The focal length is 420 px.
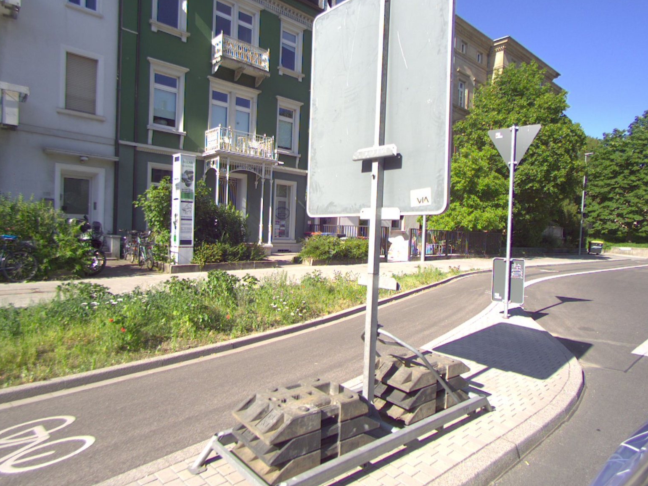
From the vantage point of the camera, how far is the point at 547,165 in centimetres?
2535

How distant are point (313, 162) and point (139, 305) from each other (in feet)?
12.4

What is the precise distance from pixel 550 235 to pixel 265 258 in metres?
27.6

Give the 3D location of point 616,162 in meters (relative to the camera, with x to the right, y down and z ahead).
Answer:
(30.94, -8.21, 46.18)

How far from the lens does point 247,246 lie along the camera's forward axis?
1437 cm

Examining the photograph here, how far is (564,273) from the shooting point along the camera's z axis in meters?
18.2

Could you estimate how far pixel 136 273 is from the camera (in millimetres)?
11465

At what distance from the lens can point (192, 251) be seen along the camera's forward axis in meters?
12.8

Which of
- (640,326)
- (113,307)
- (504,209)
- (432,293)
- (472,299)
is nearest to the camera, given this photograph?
(113,307)

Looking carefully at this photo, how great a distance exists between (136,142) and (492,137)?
67.0 feet

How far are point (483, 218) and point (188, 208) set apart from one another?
17.1 meters

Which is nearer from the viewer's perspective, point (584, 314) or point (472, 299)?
point (584, 314)

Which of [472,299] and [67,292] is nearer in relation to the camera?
[67,292]

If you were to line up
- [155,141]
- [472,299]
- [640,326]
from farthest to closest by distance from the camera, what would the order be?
[155,141], [472,299], [640,326]

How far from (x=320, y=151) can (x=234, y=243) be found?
1125 centimetres

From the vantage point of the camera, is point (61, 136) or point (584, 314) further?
point (61, 136)

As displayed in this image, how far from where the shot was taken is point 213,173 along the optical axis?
18.0 metres

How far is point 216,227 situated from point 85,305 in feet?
28.1

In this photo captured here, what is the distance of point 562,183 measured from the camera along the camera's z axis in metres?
31.5

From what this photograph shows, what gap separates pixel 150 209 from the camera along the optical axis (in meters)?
12.9

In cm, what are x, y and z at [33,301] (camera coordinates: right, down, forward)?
(-512, 98, 706)

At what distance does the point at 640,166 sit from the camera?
44646 millimetres

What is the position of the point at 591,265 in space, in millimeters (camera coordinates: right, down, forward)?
(15148, 1229, 24683)
